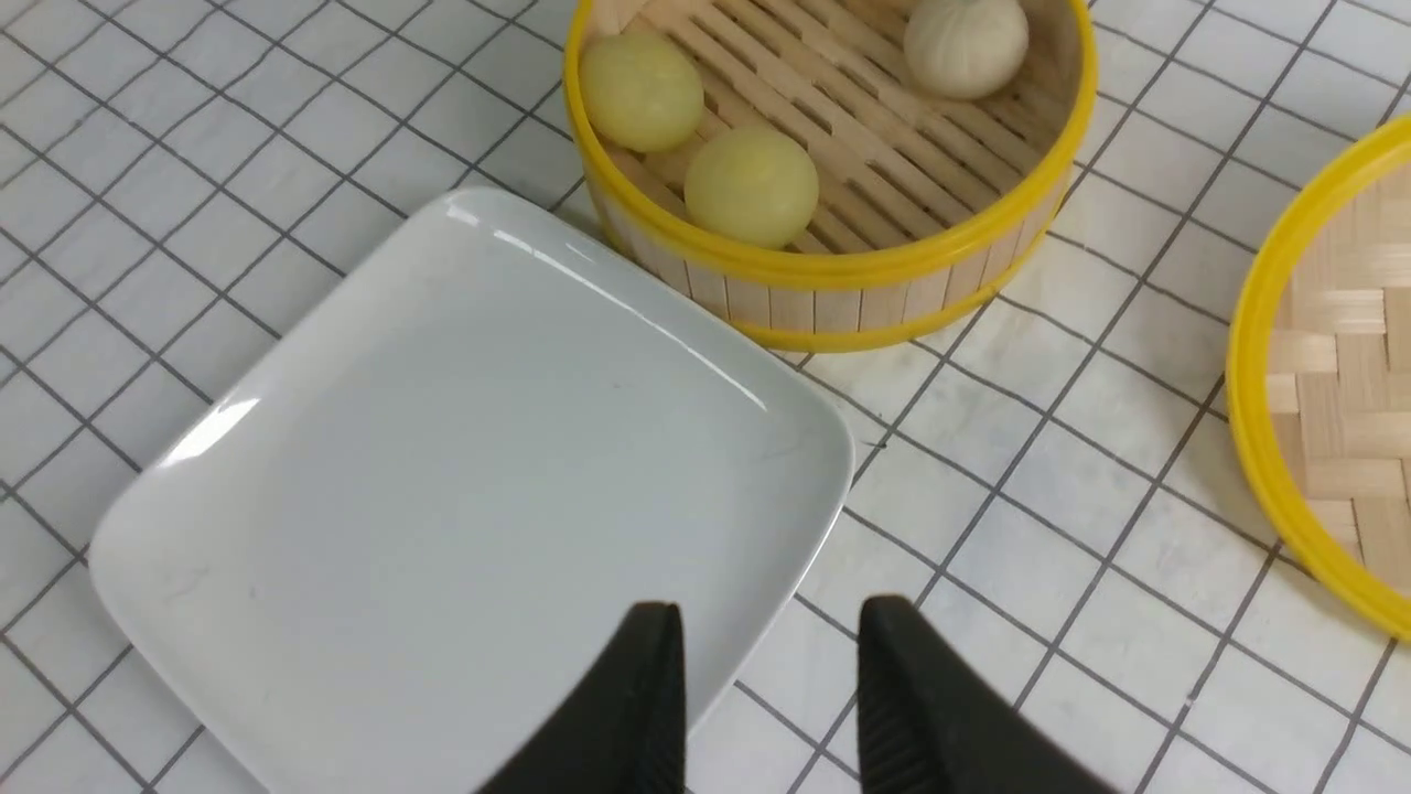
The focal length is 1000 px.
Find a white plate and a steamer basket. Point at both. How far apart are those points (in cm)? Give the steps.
White plate: at (512, 453), depth ~ 42.1 cm
Steamer basket: at (943, 172), depth ~ 43.6 cm
Offset across the image ~ 22.1 cm
Depth offset = 43.6 - 42.1 = 1.5 cm
Distance = sqrt(offset across the image**2 + depth offset**2) = sqrt(22.1**2 + 1.5**2) = 22.2 cm
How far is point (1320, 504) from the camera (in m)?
0.378
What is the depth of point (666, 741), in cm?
9.8
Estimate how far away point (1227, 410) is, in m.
0.406
